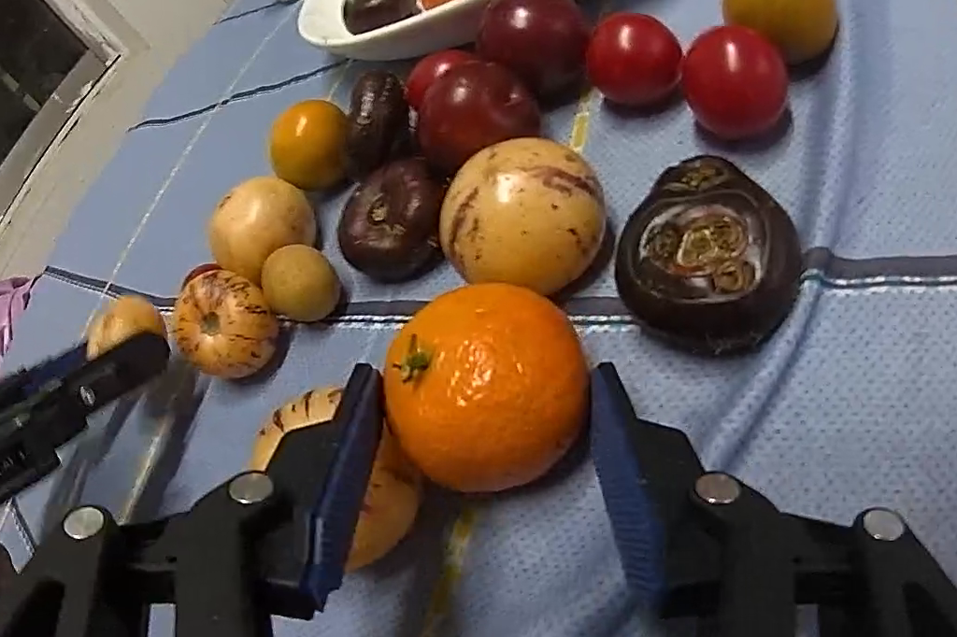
Question: What is the camera-frame offset (left/right, up/down, forward/back) of the dark fruit located at column 478, row 105 relative to the speckled yellow fruit located at column 524, row 210? (in inches)
Answer: 0.5 inches to the left / 1.3 inches up / 1.2 inches forward.

Question: Is the mandarin located at column 488, row 375 closer to the camera than the dark fruit located at column 478, row 105? Answer closer if so, farther if not.
Answer: Closer.

Question: From the mandarin located at column 488, row 375, is the speckled yellow fruit located at column 524, row 210 down or up in the frame?
Answer: Up.

Question: Does the mandarin located at column 488, row 375 have a width larger than 0.88 inches? Answer yes or no.
Answer: Yes.

